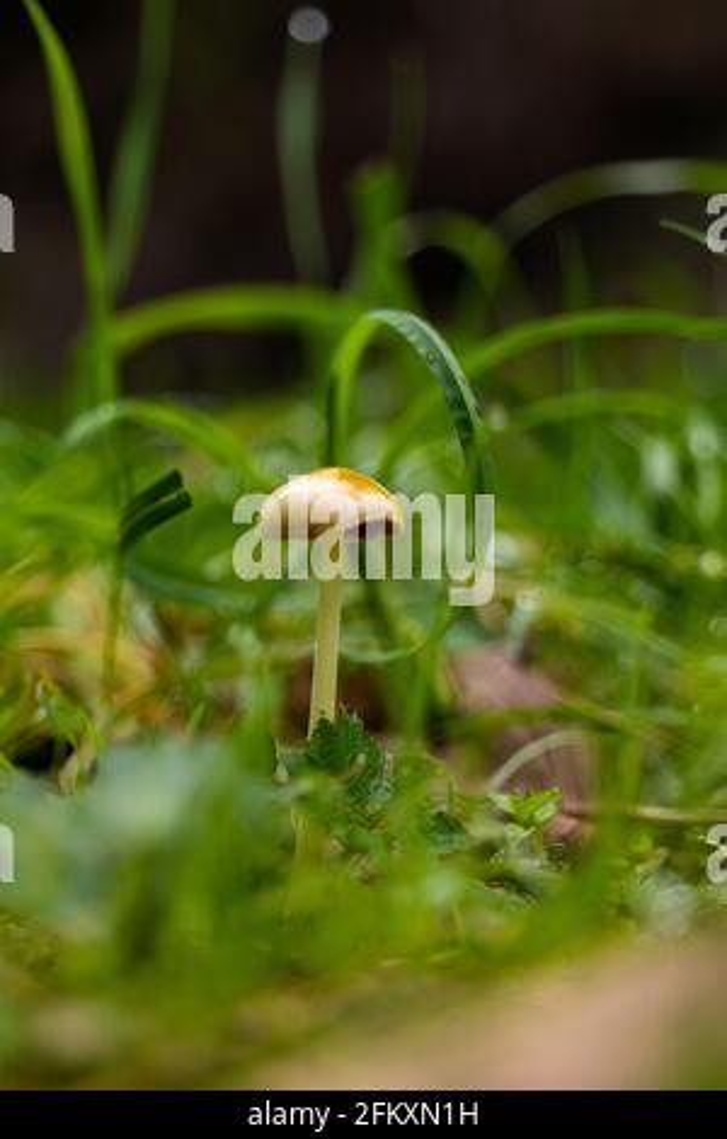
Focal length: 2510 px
Operator: the depth at the mushroom near 338,527?
Robot: 43.3 centimetres
Operator: Is the mushroom near 338,527 small enough across to fit a 5 centimetres opening? Write 1 for yes and 0 for no.
Robot: 1
Operator: Please work out how wide the mushroom stem is.
Robot: 0.4 centimetres
